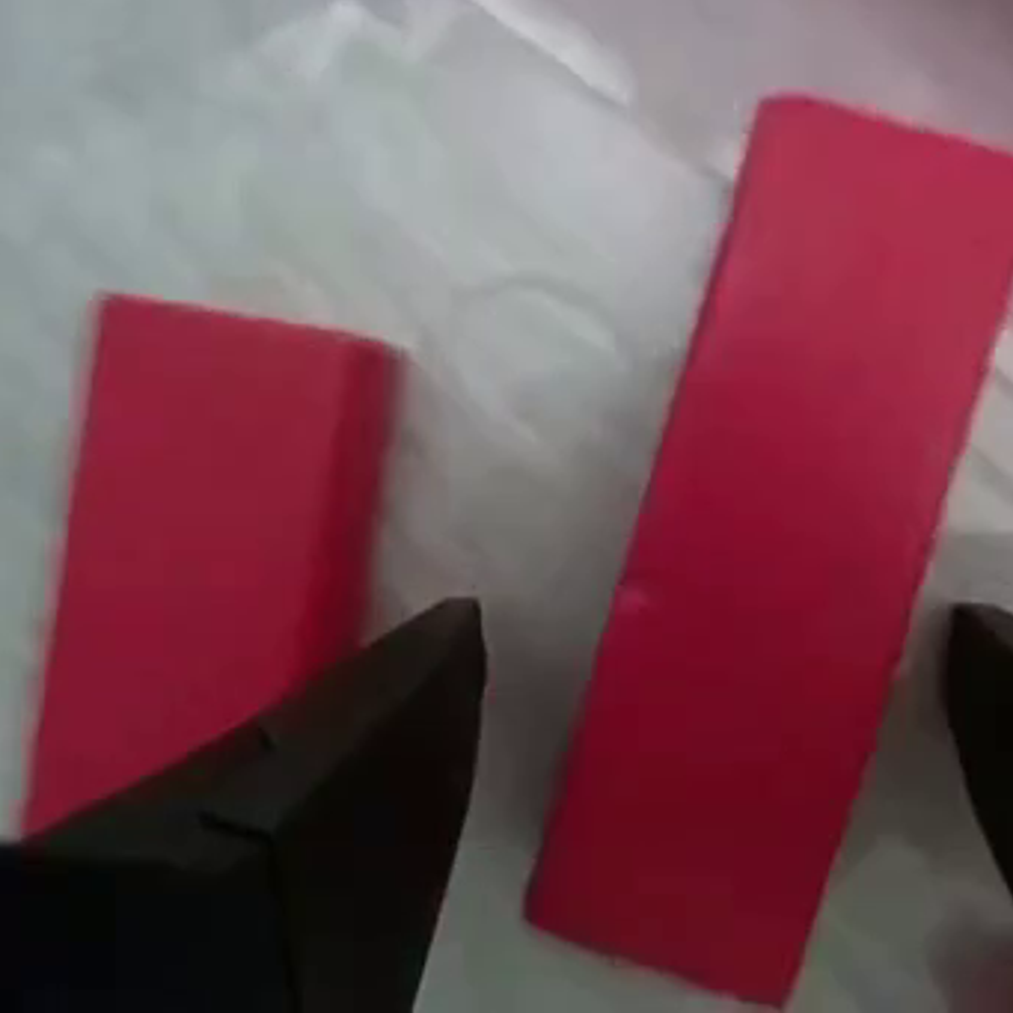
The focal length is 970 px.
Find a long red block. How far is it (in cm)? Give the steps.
Location: (794, 524)
Edges: (642, 507), (918, 588)
Size in pixels = sqrt((918 - 642)**2 + (588 - 507)**2) = 288 px
Actual size ~ 2.8 cm
Depth = focal length * actual size / size in pixels = 970 * 2.8 / 288 = 9.4 cm
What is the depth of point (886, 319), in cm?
9.4
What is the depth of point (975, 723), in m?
0.10
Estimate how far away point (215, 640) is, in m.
0.10
